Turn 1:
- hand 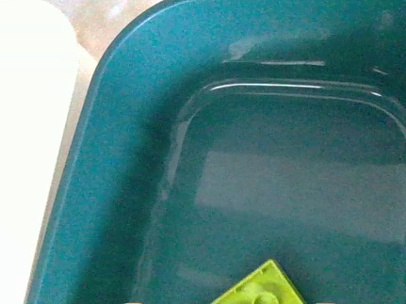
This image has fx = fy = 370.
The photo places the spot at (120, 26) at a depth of 0.276 m.
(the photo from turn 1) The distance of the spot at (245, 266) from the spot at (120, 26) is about 0.190 m.
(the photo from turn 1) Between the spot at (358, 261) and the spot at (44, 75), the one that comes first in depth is the spot at (358, 261).
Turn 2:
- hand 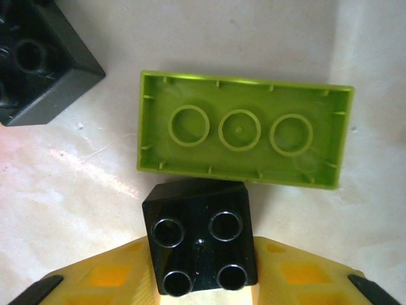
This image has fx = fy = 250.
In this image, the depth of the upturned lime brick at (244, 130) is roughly 0.077 m.
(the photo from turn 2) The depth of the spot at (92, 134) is 0.094 m.
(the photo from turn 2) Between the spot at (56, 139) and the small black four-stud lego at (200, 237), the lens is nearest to the small black four-stud lego at (200, 237).
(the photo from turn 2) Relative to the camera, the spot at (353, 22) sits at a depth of 0.081 m.
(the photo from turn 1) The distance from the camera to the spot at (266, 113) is 0.209 m.
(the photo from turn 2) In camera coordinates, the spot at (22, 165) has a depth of 0.098 m.
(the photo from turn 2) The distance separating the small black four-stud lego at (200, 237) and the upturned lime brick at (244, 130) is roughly 0.035 m.
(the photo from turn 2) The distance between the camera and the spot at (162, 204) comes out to 0.074 m.
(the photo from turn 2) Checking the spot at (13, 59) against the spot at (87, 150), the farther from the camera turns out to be the spot at (87, 150).
